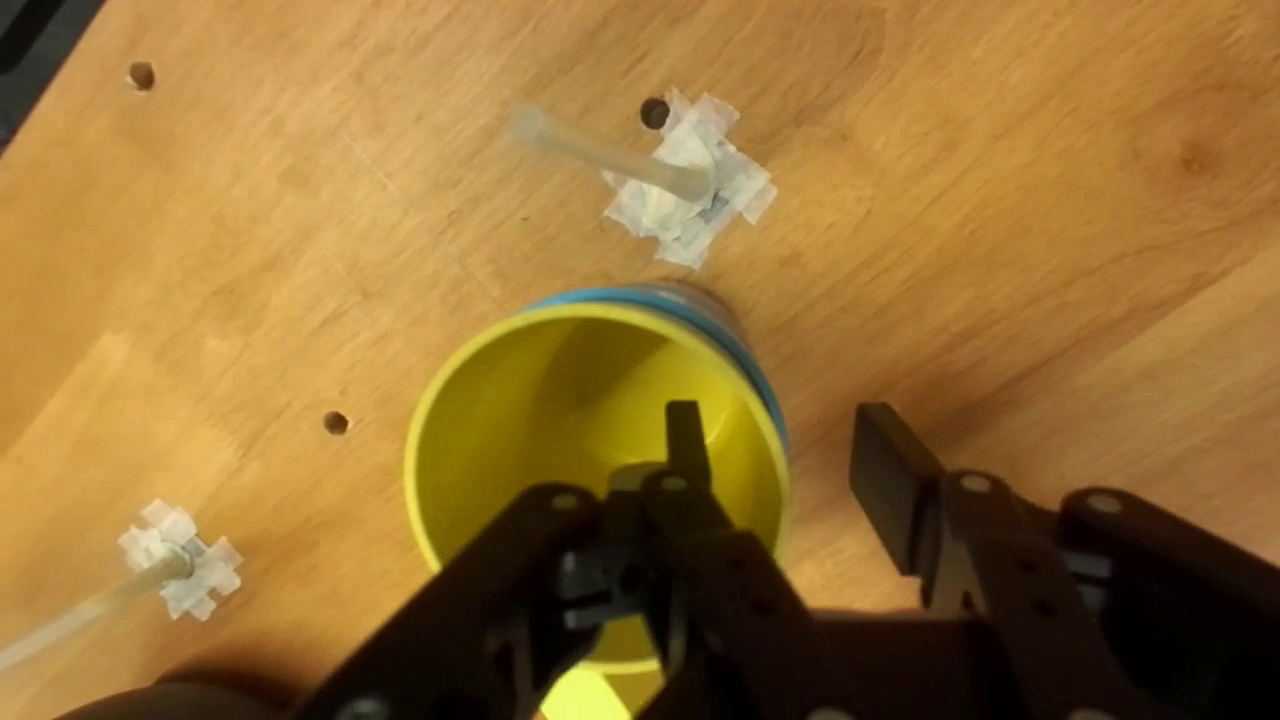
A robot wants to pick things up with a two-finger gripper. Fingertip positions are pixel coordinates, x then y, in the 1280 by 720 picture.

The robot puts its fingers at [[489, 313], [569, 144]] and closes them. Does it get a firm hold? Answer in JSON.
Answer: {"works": false, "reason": "finger_hits_object"}

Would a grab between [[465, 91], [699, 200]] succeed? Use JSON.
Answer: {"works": true}

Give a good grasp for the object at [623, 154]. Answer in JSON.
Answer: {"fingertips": [[590, 201], [630, 96]]}

